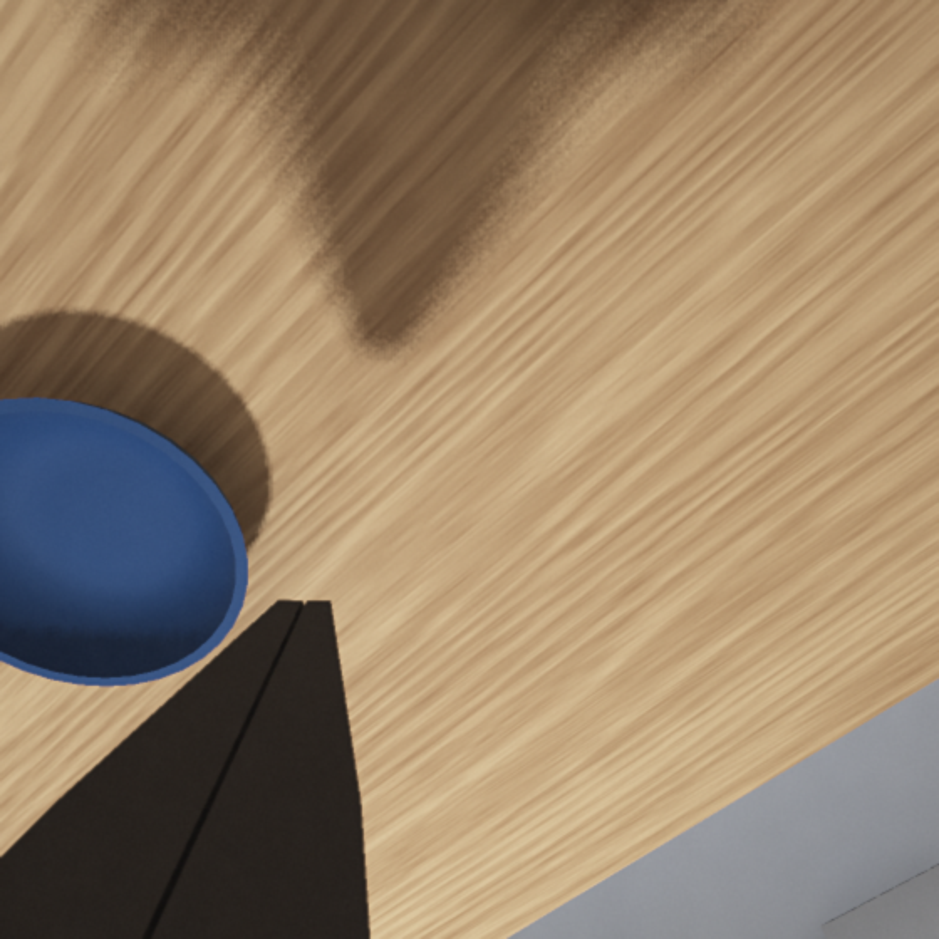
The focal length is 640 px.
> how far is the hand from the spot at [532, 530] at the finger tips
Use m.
approx. 0.086 metres
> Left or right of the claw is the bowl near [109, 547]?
left
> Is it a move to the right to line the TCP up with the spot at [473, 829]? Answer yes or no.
yes
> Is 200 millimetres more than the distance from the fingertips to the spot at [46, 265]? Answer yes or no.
yes
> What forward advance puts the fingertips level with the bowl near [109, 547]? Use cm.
approx. 5.9 centimetres
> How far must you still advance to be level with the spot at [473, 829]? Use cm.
approx. 6.5 centimetres
